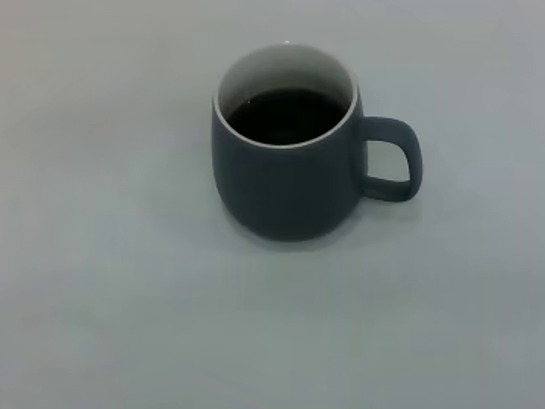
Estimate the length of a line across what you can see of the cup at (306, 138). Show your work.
Physical span ≈ 11.1 cm
Edges: (268, 47), (341, 222)
Apparent span = sqrt((341 - 268)^2 + (222 - 47)^2) = 190 px
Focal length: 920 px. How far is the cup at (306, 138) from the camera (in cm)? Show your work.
Depth = focal length * physical span / apparent span = 920 * 11.1 / 190 = 53.7 cm
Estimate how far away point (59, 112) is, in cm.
62.6
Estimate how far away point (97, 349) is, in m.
0.538
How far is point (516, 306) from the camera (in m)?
0.546
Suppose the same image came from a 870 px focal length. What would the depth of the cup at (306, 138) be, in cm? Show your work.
Depth = focal length * physical span / apparent span = 870 * 11.1 / 190 = 50.8 cm
